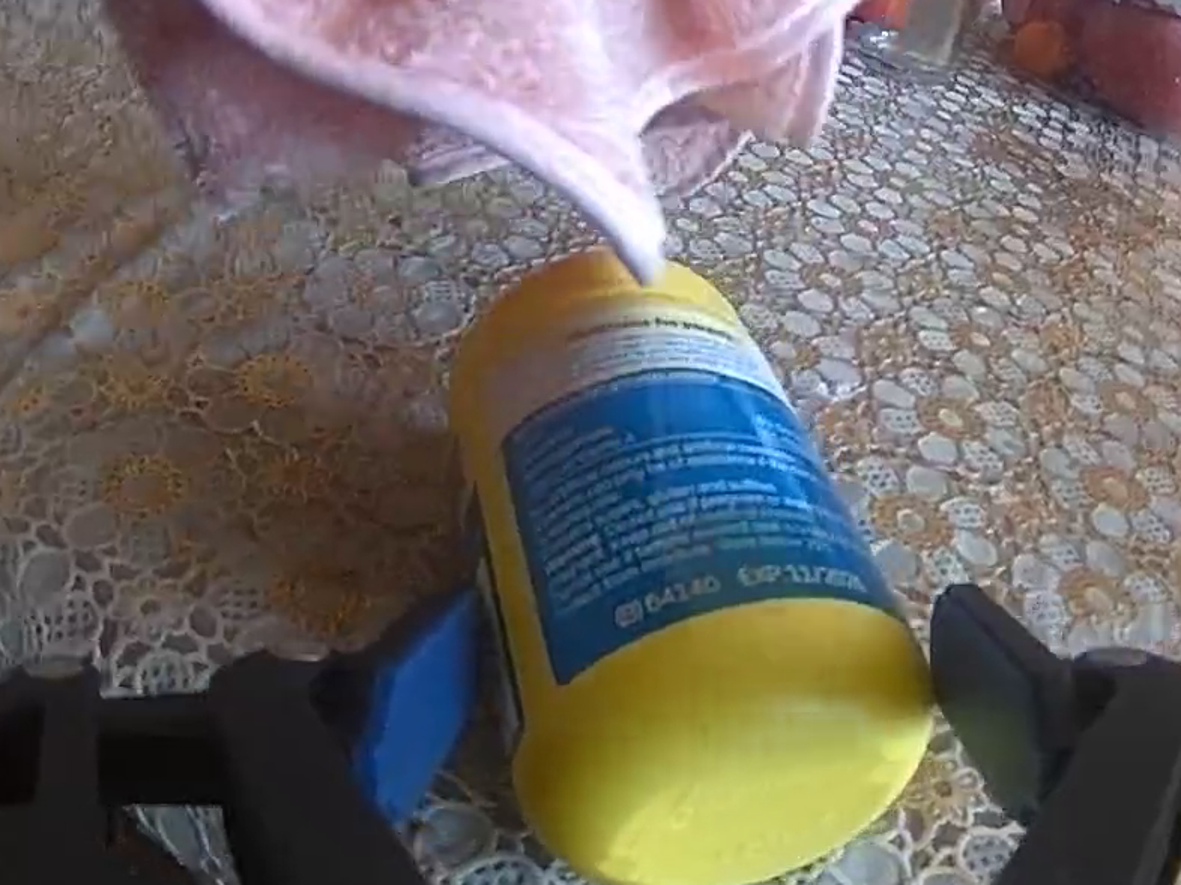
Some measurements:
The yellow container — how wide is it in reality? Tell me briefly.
The yellow container is roughly 4.6 cm across.

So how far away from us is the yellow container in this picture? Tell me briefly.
The distance from the camera to the yellow container is 11.4 cm.

